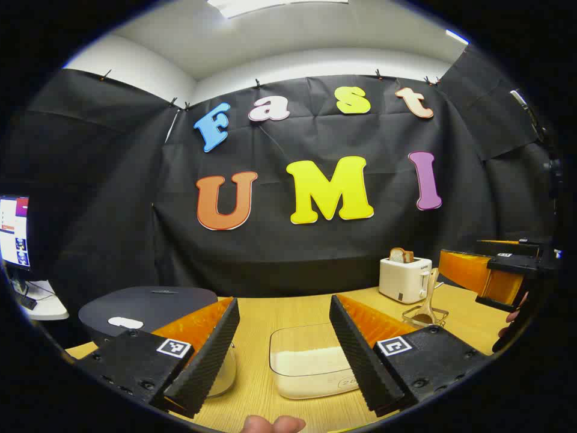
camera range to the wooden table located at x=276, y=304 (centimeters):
65.4
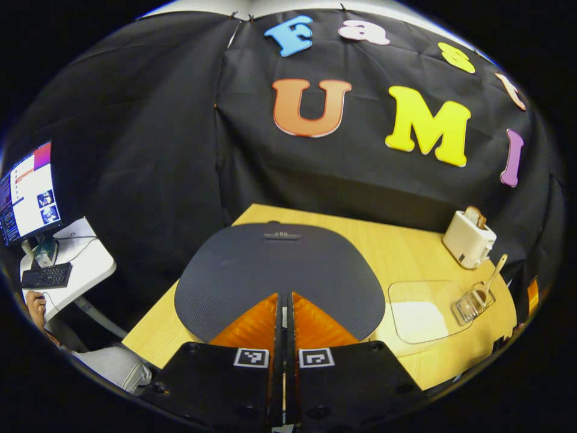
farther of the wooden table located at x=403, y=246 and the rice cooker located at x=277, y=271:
wooden table
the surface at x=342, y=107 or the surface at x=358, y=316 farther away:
surface at x=342, y=107
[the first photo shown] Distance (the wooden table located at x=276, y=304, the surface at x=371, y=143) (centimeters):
83.4
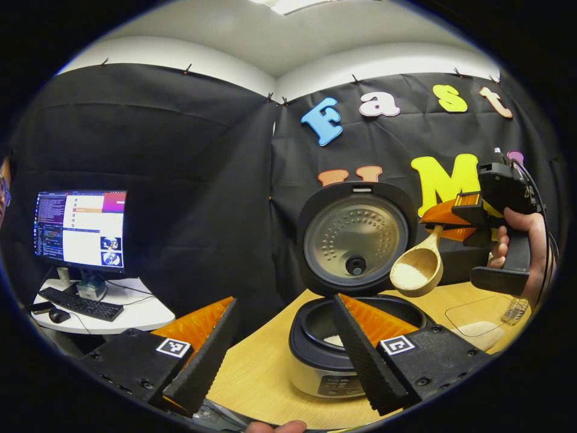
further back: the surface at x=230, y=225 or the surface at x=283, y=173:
surface at x=283, y=173
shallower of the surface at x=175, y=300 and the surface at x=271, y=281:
surface at x=175, y=300
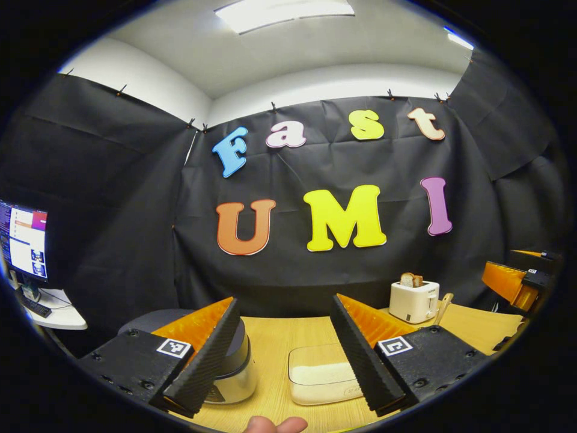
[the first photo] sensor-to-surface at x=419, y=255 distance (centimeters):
65.5
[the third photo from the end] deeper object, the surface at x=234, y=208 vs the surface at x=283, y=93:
surface at x=234, y=208
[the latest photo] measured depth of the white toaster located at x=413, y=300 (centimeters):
46.9
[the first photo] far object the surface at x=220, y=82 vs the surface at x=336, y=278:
surface at x=220, y=82
